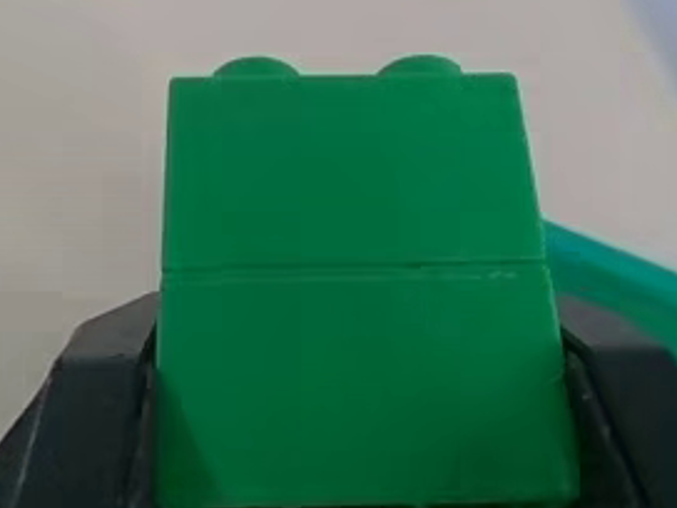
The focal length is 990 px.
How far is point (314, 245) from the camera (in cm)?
8.0
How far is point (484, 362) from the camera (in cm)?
7.6
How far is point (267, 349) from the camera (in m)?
0.08
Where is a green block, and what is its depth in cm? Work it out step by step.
Pixel: (352, 324)
Endpoints: (157, 318), (555, 310)
Apparent size = sqrt((555 - 157)^2 + (318 - 310)^2) = 398 px
Real size ≈ 3.1 cm
Depth = focal length * real size / apparent size = 990 * 3.1 / 398 = 7.7 cm
